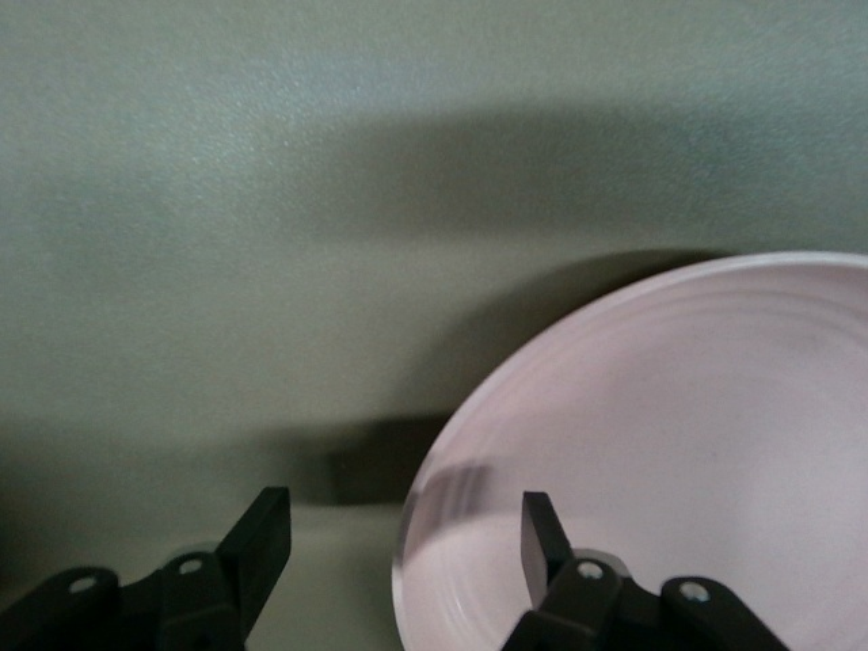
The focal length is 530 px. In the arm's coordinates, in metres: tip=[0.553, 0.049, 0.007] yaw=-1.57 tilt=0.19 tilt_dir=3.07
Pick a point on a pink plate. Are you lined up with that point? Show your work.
Pink plate: at (685, 417)
Where the gripper would land: (405, 530)
Gap right in the picture ≈ 0.087 m
Gap up in the picture ≈ 0.034 m
Picture right, in the arm's axes = (cos(yaw), sin(yaw)) = (cos(-1.57), sin(-1.57)) = (0.001, -1.000)
Picture up, in the arm's axes = (-sin(yaw), cos(yaw)) = (1.000, 0.001)
Move = gap right × picture right + gap up × picture up = 0.087 × (0.001, -1.000) + 0.034 × (1.000, 0.001) = (0.034, -0.087) m
New position = tip + move = (0.553, 0.049) + (0.034, -0.087) = (0.587, -0.038) m
Distance to move = √(0.034² + (-0.087)²) = 0.093 m
Lined up (within 0.02 m)? 0.093 ≥ 0.02, so no
